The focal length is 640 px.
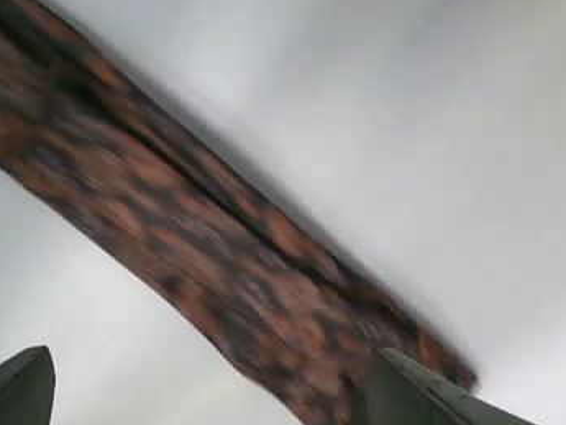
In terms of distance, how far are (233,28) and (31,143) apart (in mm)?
88

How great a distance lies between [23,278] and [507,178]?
208mm

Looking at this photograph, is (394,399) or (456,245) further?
(456,245)

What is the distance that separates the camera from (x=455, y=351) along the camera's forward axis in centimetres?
30.0

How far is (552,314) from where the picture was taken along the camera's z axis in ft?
0.962

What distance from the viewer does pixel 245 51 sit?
0.235 metres

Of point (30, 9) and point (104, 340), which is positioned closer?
point (30, 9)

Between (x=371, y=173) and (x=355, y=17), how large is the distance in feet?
0.190

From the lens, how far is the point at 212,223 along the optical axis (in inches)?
10.11

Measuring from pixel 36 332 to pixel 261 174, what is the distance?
0.445 feet

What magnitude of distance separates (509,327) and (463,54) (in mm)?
127

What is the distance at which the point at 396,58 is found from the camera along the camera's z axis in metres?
0.236

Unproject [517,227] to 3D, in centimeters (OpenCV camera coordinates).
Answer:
(9.3, 0.6, 27.0)

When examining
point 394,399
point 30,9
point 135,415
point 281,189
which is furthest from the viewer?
point 135,415

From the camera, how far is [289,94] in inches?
9.51

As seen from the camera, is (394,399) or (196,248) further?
(196,248)

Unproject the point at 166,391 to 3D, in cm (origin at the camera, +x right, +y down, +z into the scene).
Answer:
(-5.9, 8.9, 31.4)

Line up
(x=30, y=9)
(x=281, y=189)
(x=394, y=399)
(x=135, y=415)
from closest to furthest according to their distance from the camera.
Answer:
(x=394, y=399) < (x=30, y=9) < (x=281, y=189) < (x=135, y=415)

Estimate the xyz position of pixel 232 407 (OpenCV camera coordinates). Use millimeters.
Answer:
(-26, 99, 321)

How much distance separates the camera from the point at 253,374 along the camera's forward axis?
299 mm

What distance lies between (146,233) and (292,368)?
3.70 inches

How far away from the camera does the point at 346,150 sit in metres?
0.252

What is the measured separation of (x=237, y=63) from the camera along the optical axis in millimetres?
237
